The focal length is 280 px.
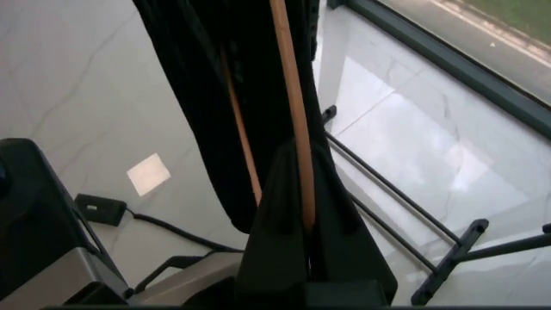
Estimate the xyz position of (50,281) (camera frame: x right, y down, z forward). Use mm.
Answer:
(-243, 139, 299)

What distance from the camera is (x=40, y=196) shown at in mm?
350

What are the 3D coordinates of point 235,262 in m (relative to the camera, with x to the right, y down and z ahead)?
(-0.095, 0.268, 0.687)

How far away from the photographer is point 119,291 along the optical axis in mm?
313

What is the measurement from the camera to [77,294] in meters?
0.29

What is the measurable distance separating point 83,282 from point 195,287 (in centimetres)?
42.8

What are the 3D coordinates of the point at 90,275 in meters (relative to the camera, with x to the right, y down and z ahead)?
(-0.200, 0.133, 0.301)

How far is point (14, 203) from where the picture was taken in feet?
1.13

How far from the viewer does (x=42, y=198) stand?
1.144 ft

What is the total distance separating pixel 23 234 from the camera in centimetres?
32.4

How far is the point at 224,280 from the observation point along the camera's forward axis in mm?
682

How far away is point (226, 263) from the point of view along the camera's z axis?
2.261 ft

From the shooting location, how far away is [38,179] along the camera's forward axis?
1.194 ft

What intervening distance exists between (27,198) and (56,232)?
2.70 inches
